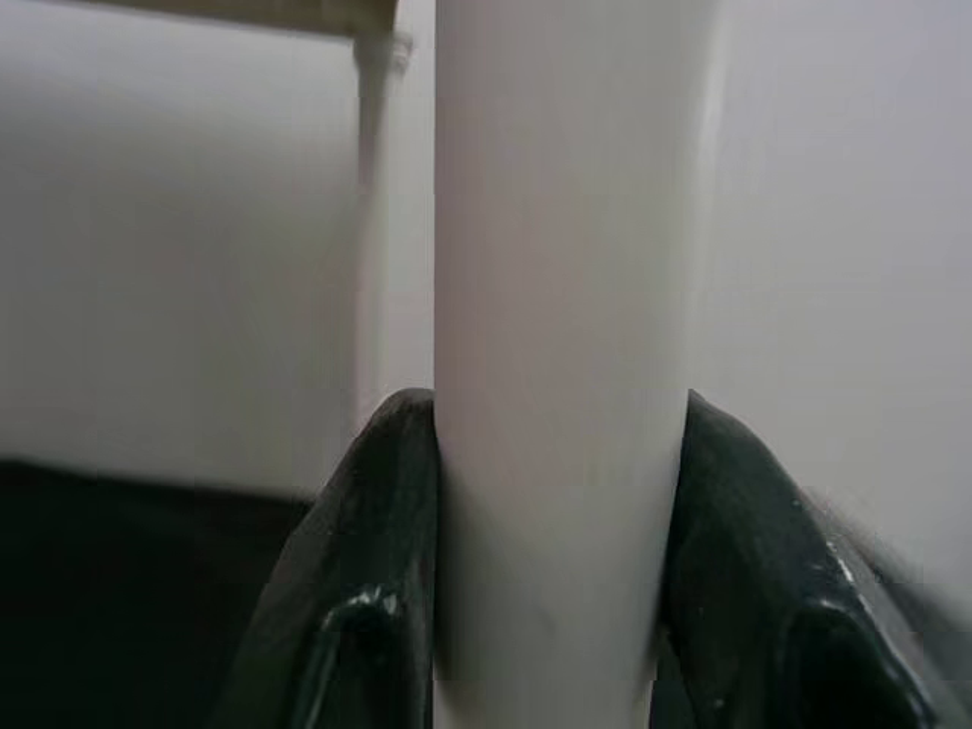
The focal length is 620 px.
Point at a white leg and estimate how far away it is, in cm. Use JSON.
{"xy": [568, 107], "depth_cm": 6.1}
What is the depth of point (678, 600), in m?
0.07
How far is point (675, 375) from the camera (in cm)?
6.9
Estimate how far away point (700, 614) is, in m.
0.07
